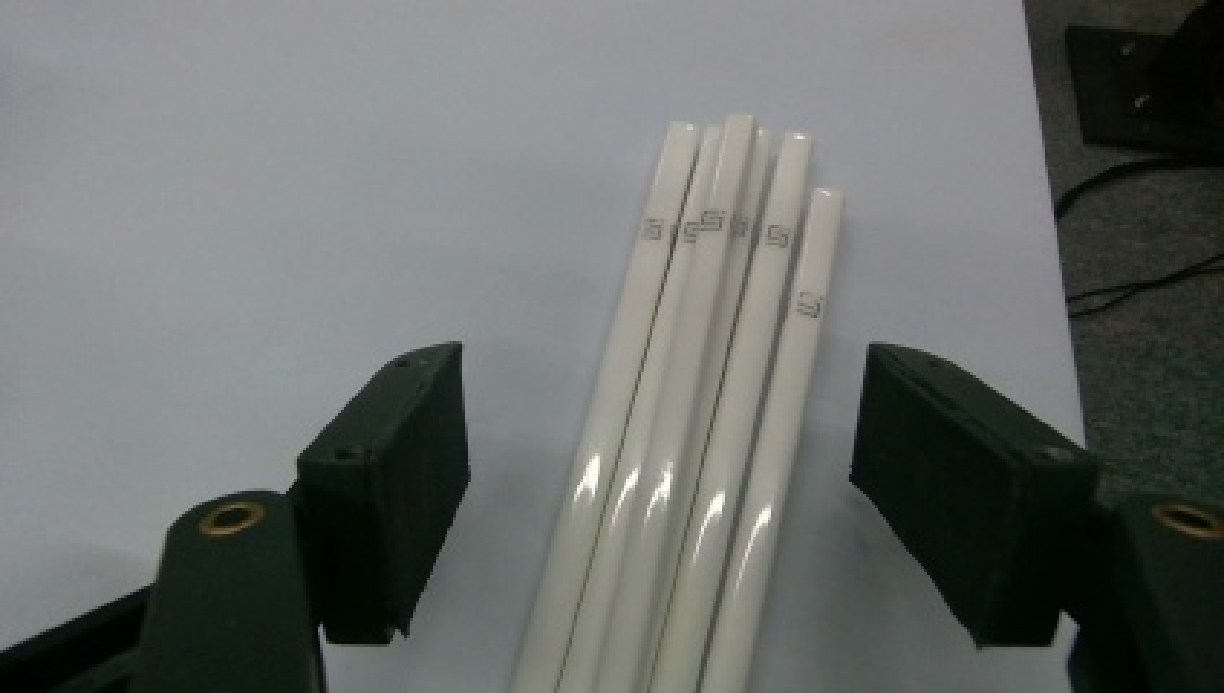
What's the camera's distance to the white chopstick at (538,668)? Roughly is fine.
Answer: 9 centimeters
